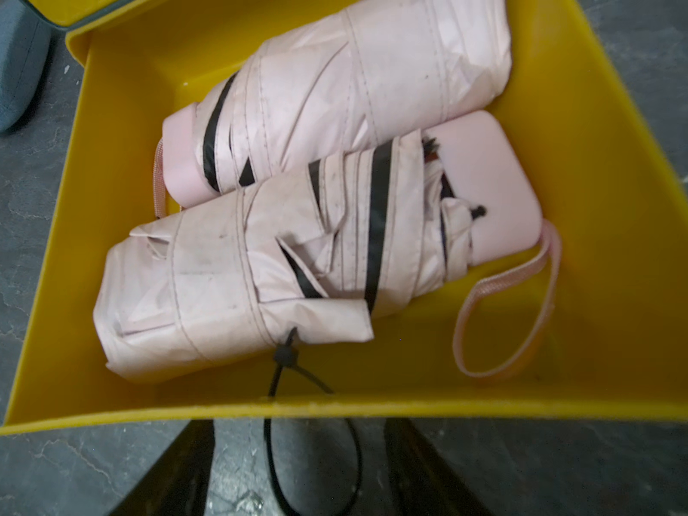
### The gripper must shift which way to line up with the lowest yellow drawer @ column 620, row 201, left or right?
Right.

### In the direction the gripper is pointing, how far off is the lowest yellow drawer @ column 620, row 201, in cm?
The lowest yellow drawer @ column 620, row 201: 0.8 cm.

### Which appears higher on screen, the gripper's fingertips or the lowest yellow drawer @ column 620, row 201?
The lowest yellow drawer @ column 620, row 201 is higher in the picture.

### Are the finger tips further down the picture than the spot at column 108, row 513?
No.

